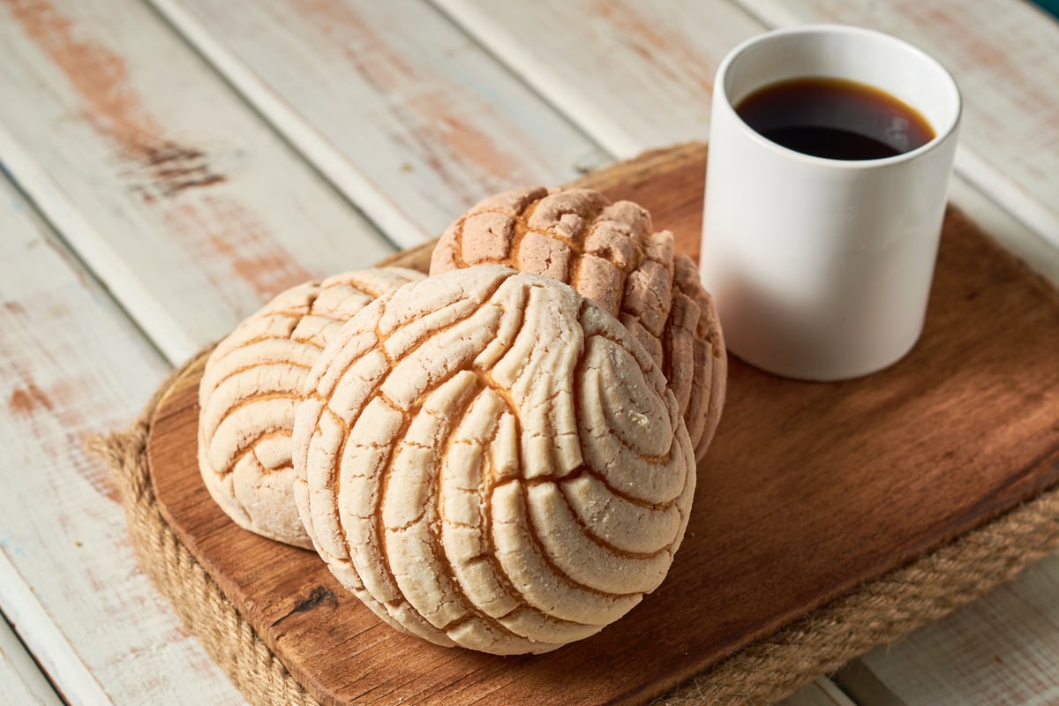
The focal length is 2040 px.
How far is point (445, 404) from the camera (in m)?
0.579
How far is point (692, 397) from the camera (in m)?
0.652
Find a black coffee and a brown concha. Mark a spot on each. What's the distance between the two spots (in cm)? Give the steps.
Black coffee: pixel (836, 118), depth ~ 71.8 cm
Brown concha: pixel (608, 280), depth ~ 63.7 cm
Gap in the image plane ~ 10.2 cm
Depth gap = 71.8 - 63.7 = 8.1 cm
Distance = sqrt(gap in the image plane**2 + depth gap**2) = sqrt(10.2**2 + 8.1**2) = 13.0 cm
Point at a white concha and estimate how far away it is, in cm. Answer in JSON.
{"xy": [491, 462], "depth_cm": 57.8}
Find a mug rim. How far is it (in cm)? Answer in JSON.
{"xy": [841, 31], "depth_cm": 71.2}
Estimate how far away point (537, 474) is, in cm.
57.6
